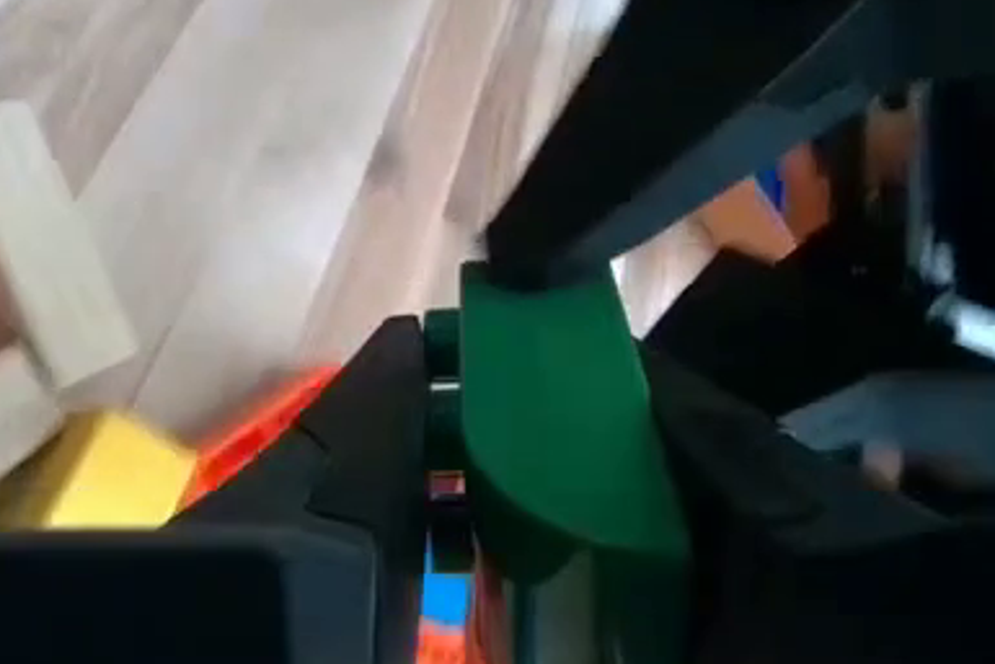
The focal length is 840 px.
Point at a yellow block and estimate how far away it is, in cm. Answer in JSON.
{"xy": [109, 474], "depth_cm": 20.0}
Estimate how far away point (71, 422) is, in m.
0.208
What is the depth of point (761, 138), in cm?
10.6
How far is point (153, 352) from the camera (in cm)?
24.7
